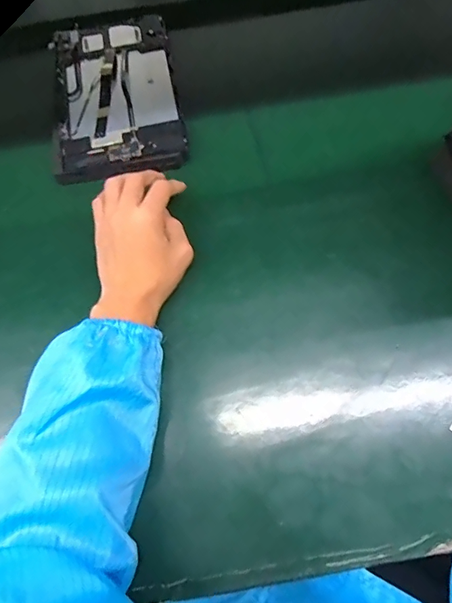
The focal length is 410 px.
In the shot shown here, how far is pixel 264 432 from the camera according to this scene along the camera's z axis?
0.388m

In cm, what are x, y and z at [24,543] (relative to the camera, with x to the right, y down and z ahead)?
(-13.8, 16.6, 28.5)

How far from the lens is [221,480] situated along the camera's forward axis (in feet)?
1.232

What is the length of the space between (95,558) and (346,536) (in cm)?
20.3

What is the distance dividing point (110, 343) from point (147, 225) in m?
0.118

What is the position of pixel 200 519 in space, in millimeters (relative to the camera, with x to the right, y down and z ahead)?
(-22, 192, 366)

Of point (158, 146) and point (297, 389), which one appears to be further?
point (158, 146)

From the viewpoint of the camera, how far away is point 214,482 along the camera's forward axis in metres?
0.375

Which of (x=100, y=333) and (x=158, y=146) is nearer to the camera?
(x=100, y=333)

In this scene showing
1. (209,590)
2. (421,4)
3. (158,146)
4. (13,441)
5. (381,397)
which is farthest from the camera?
(421,4)

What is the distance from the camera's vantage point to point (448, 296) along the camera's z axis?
43.2cm

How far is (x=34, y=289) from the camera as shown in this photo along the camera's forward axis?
1.506 feet

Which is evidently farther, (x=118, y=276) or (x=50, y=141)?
(x=50, y=141)

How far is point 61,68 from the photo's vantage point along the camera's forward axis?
540 millimetres

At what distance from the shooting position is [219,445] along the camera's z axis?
38.5 centimetres

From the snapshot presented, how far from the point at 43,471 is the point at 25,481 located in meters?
0.015

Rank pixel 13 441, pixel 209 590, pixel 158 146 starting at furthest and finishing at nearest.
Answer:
1. pixel 158 146
2. pixel 209 590
3. pixel 13 441

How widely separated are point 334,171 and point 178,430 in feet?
1.087

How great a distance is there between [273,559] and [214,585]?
54 millimetres

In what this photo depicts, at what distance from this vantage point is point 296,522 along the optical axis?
0.359 meters

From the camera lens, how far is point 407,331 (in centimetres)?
42.2

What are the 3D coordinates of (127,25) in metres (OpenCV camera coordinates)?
(-0.133, -0.372, 0.559)

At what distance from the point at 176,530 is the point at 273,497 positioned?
89 mm
